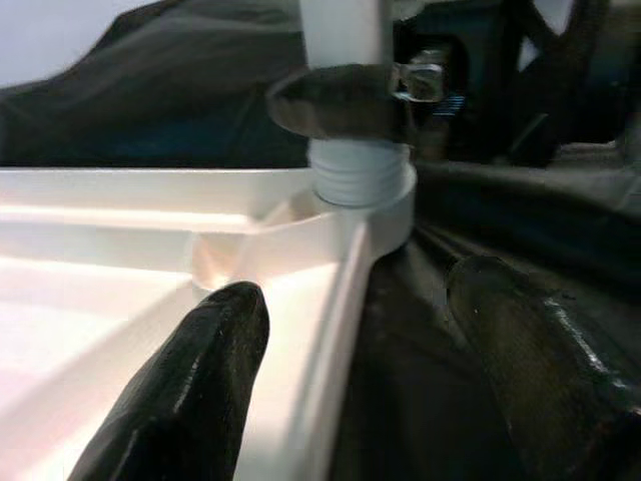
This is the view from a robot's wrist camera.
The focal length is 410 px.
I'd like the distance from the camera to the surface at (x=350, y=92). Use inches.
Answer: Approximately 6 in.
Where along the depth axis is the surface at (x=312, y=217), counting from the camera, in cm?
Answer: It's about 21 cm away.
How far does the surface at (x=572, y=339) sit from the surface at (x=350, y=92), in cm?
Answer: 11 cm
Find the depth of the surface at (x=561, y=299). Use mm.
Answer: It's about 72 mm away.
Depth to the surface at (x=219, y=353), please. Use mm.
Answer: Around 70 mm.
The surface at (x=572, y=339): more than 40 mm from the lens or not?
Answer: Yes.
